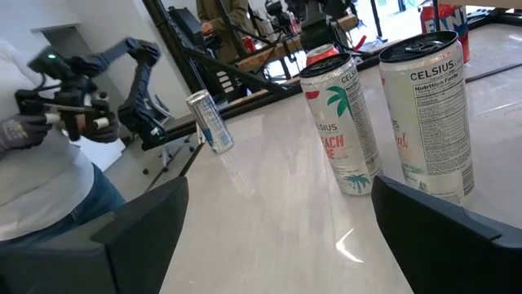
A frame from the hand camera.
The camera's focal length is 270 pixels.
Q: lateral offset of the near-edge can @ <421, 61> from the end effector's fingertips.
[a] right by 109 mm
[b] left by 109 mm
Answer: a
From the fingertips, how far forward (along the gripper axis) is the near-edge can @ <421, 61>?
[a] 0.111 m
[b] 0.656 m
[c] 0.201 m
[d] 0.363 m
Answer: a
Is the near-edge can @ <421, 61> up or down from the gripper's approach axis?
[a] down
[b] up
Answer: b
